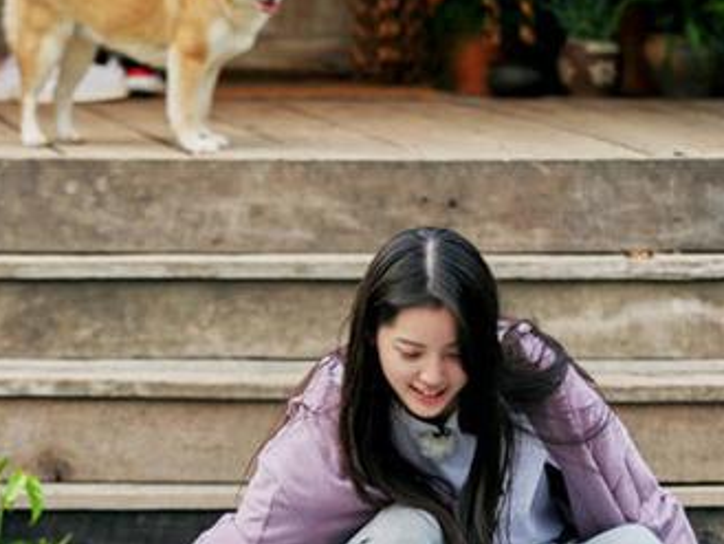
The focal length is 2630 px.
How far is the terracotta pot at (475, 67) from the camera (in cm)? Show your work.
Edge pixels: (472, 33), (472, 96)
Actual size ≈ 22.9 cm
Apparent size = 96 - 33 = 63 px
Distance = focal length × actual size / apparent size = 2630 × 22.9 / 63 = 956.0 cm
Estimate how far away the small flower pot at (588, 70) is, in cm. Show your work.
Edge pixels: (557, 66), (618, 66)
Actual size ≈ 21.8 cm
Apparent size = 618 - 557 = 61 px
Distance = focal length × actual size / apparent size = 2630 × 21.8 / 61 = 939.9 cm
